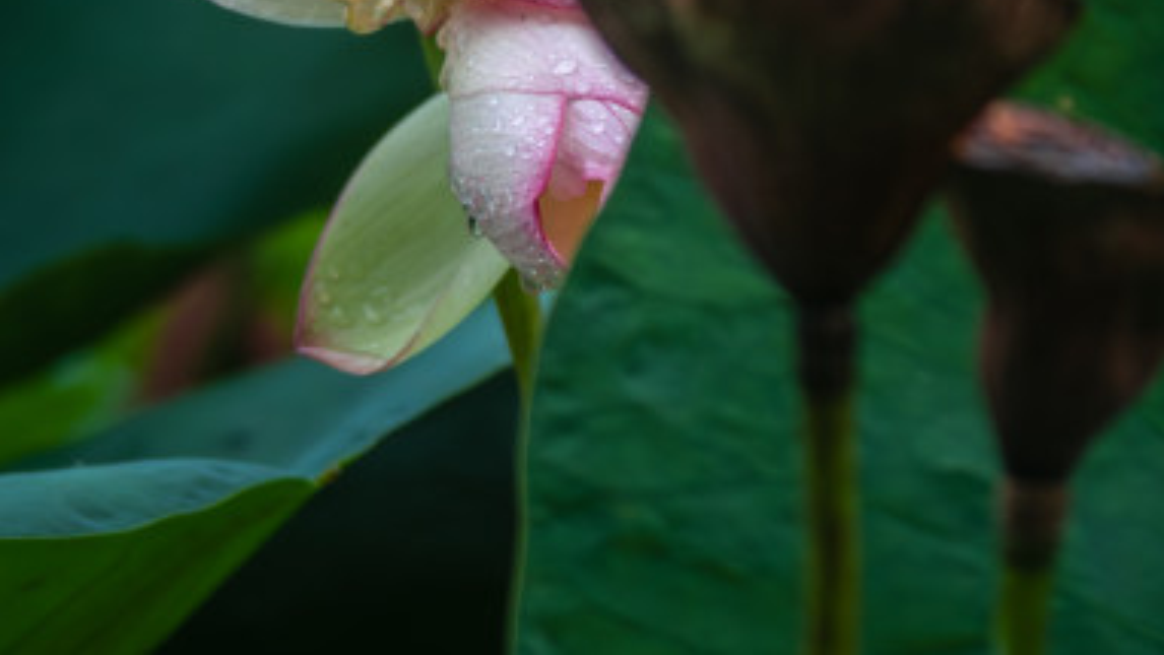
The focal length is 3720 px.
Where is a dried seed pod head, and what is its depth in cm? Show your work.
Location: (827, 86)
Edges: (662, 99), (1058, 44)
Span in pixels = sqrt((1058 - 662)**2 + (99 - 44)**2) = 400 px
Physical span ~ 6.6 cm
Distance = focal length * physical span / span in pixels = 3720 * 6.6 / 400 = 61.4 cm
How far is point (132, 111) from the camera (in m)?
1.252
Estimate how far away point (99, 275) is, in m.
1.076
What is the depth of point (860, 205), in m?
0.622
